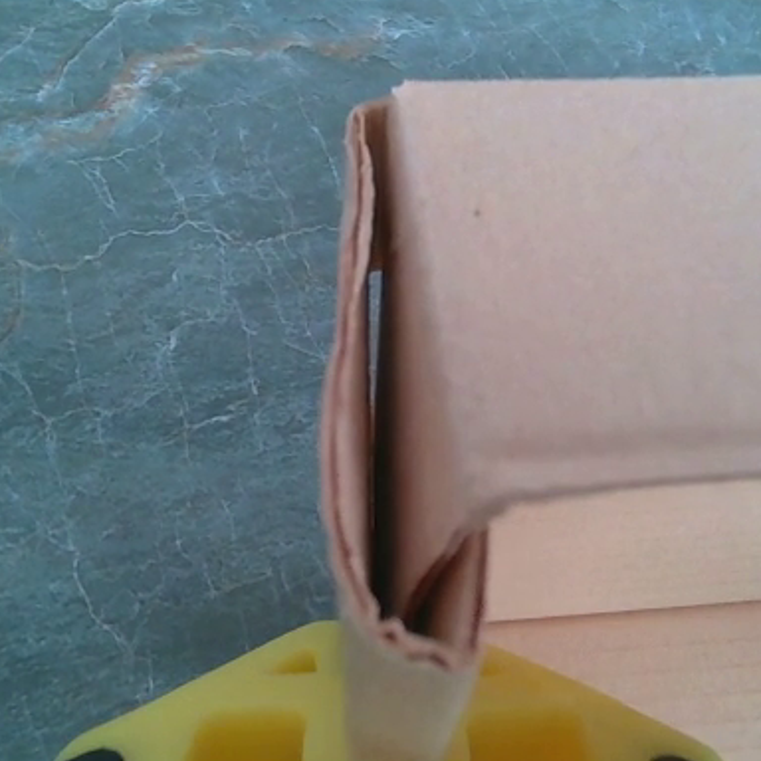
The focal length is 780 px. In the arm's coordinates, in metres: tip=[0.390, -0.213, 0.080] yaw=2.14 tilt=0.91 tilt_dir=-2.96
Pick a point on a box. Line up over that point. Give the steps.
Box: pixel (682, 417)
Where the gripper would land: (239, 673)
Gap right in the picture ≈ 0.005 m
Gap up in the picture ≈ 0.018 m
Picture right, in the arm's axes = (cos(yaw), sin(yaw)) = (cos(2.14), sin(2.14)) = (-0.539, 0.842)
Picture up, in the arm's axes = (-sin(yaw), cos(yaw)) = (-0.842, -0.539)
Move = gap right × picture right + gap up × picture up = 0.005 × (-0.539, 0.842) + 0.018 × (-0.842, -0.539) = (-0.018, -0.005) m
New position = tip + move = (0.390, -0.213) + (-0.018, -0.005) = (0.372, -0.218) m
Distance to move = √((-0.018)² + (-0.005)²) = 0.019 m
Lined up to begin with (within 0.02 m)? 0.019 < 0.02, so yes
